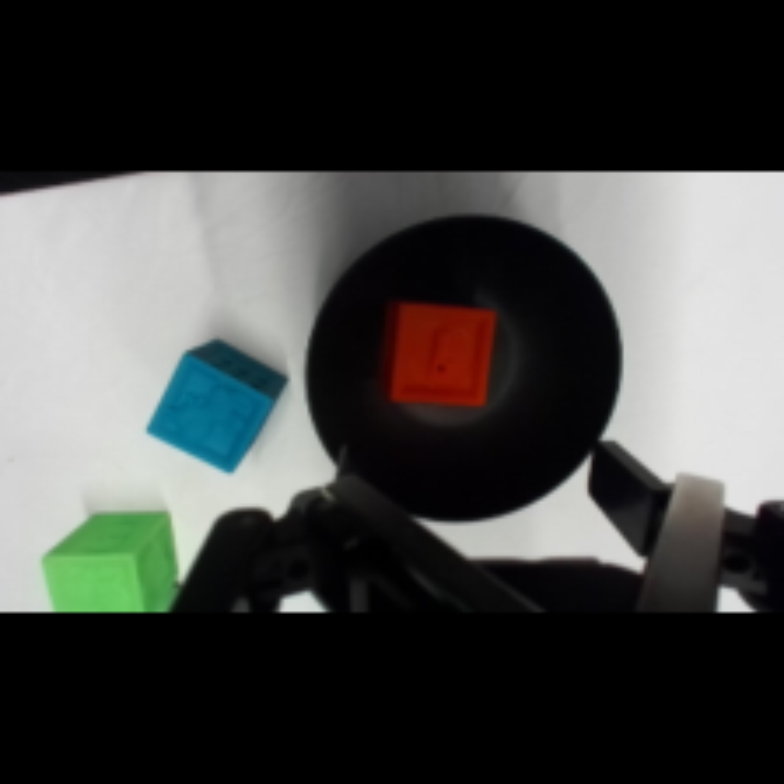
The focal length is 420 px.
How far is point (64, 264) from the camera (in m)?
0.267
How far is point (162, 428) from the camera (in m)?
0.245
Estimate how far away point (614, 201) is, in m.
0.272
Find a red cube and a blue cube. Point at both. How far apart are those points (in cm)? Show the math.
Red cube: at (439, 355), depth ~ 23.1 cm
Blue cube: at (215, 407), depth ~ 24.5 cm
Difference in the image plane ~ 13.1 cm
Depth difference = 24.5 - 23.1 = 1.4 cm
Distance = sqrt(difference in the image plane**2 + depth difference**2) = sqrt(13.1**2 + 1.4**2) = 13.2 cm
